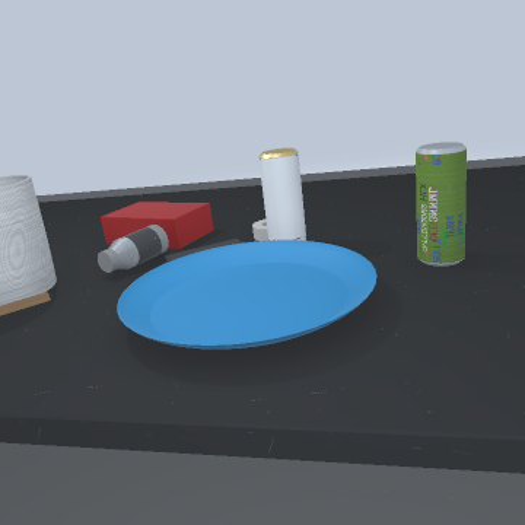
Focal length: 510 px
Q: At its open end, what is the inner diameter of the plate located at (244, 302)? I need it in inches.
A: 11
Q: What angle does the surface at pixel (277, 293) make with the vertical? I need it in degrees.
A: 90
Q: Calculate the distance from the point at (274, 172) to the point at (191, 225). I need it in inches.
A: 8
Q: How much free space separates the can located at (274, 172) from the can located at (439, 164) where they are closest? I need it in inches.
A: 6
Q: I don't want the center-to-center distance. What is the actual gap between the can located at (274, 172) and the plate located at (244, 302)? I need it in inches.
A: 1
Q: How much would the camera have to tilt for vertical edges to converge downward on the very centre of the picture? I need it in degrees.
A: 70
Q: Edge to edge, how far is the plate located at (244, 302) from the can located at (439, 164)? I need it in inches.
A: 3
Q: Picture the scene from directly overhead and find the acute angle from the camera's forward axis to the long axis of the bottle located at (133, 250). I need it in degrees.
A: 35
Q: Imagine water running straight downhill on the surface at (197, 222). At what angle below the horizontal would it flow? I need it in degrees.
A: 90
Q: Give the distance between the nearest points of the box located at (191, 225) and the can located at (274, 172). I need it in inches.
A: 5
